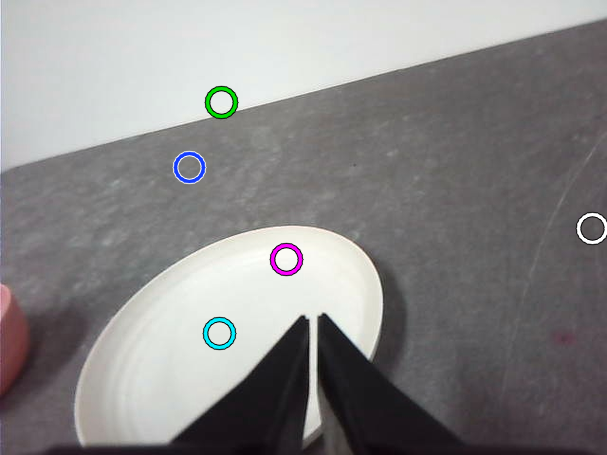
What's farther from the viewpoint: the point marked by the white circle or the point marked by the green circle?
The point marked by the green circle.
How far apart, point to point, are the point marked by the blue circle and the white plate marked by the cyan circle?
350 millimetres.
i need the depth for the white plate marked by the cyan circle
299 millimetres.
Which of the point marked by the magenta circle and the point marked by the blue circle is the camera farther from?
The point marked by the blue circle.
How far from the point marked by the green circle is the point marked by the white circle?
601 millimetres.
